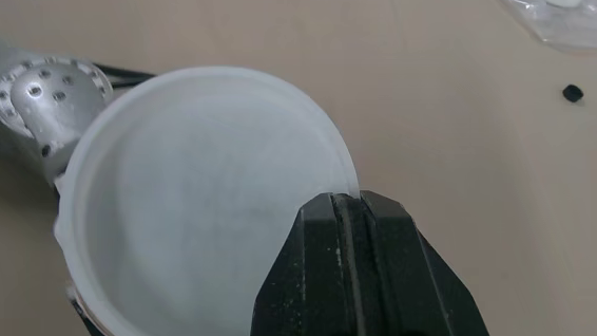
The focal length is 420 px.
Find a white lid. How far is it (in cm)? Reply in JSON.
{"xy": [189, 179], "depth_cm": 10.8}
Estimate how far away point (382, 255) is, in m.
0.065
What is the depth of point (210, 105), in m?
0.111
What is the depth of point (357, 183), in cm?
9.7
